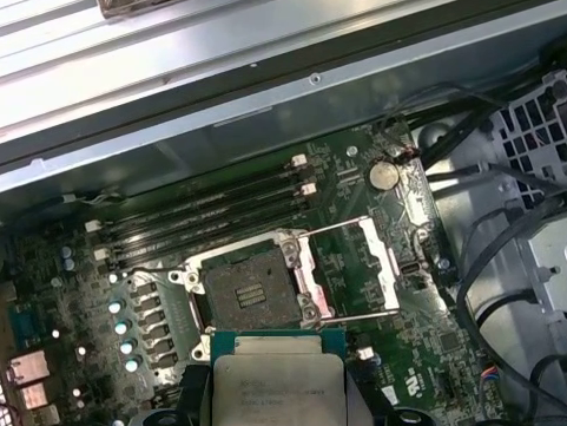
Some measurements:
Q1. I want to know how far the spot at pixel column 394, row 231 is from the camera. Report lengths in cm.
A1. 33.4 cm.

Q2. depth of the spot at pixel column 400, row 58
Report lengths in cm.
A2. 18.8 cm.

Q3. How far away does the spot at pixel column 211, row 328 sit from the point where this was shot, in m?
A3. 0.321 m.

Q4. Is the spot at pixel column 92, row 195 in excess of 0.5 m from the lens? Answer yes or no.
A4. No.

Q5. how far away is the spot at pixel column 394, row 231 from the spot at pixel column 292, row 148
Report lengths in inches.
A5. 3.6 in.

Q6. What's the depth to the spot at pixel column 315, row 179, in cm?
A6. 33.0 cm.

